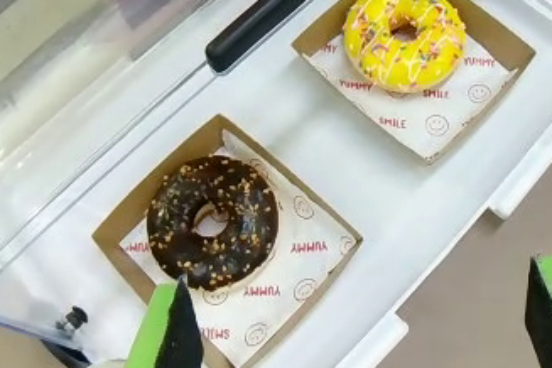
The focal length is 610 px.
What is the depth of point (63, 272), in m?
0.405
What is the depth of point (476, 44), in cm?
48.7
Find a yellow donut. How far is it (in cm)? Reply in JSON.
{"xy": [399, 63], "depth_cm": 45.0}
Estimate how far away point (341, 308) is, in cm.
39.9
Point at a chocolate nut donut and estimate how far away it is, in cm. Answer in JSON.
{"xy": [218, 184], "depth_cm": 40.7}
